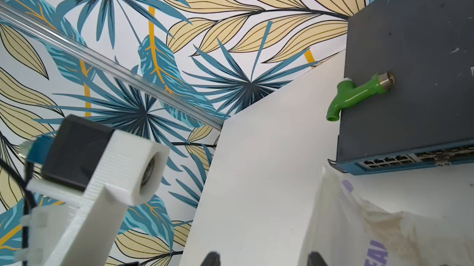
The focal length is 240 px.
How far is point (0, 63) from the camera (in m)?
0.64
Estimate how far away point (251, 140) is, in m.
0.69
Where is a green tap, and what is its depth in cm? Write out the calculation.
Position in the image: (351, 95)
Endpoints: (329, 106), (388, 72)
Apparent size = sqrt((388 - 329)**2 + (106 - 72)**2) = 68 px
Physical size ~ 9.3 cm
Depth = focal length * physical size / apparent size = 240 * 9.3 / 68 = 32.8 cm
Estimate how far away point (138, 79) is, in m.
0.83
